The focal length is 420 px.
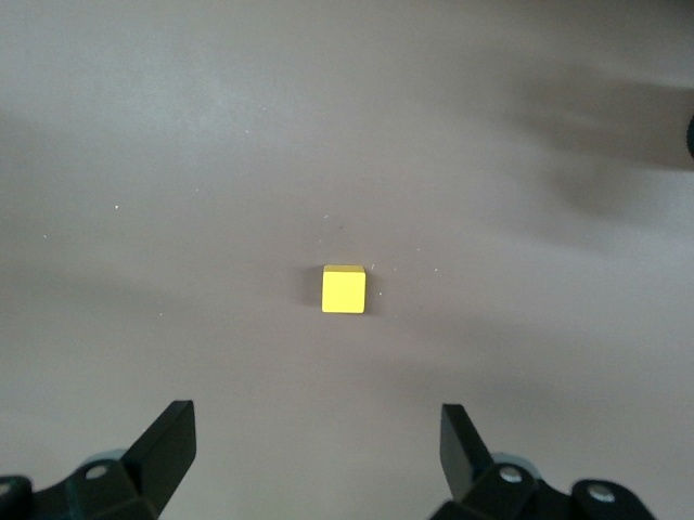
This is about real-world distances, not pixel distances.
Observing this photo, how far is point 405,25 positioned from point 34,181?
49.8cm

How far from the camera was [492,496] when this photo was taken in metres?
0.097

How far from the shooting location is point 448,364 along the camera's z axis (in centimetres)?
56.2

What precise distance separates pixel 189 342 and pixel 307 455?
226mm

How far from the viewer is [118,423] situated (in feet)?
1.894

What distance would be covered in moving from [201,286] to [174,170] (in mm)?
150

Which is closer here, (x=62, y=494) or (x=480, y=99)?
(x=62, y=494)

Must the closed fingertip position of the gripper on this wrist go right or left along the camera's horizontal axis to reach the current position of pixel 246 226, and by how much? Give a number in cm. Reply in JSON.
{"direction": "left", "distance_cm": 12.0}

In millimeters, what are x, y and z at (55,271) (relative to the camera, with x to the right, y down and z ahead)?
(-384, 13, 543)

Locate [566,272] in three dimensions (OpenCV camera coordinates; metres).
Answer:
(0.281, 0.014, 0.541)

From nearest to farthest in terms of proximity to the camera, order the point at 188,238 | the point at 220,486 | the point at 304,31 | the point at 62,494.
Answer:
the point at 62,494 < the point at 304,31 < the point at 188,238 < the point at 220,486

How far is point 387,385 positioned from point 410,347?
0.062 metres

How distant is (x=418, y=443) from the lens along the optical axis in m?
0.581

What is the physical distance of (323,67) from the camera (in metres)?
0.502

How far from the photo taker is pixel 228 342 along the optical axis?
558 millimetres

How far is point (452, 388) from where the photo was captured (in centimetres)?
56.7

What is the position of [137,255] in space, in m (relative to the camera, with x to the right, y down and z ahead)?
(-0.274, -0.008, 0.539)

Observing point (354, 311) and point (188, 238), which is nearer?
point (354, 311)

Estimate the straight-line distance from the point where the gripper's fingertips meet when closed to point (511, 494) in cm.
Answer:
8.2

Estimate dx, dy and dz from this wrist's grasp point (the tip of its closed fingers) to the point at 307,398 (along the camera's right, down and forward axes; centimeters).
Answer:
(-4.7, 12.6, 40.7)

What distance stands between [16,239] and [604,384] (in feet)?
2.628

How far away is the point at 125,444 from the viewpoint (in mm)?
582

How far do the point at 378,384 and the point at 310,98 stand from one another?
37.9cm

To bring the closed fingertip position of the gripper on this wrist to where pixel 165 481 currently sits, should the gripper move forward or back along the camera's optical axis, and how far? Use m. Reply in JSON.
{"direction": "back", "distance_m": 0.035}

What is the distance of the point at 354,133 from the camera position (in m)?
0.514

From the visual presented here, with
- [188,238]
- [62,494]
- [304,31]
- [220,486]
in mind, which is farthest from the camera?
[220,486]

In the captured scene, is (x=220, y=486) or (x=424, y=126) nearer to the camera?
(x=424, y=126)
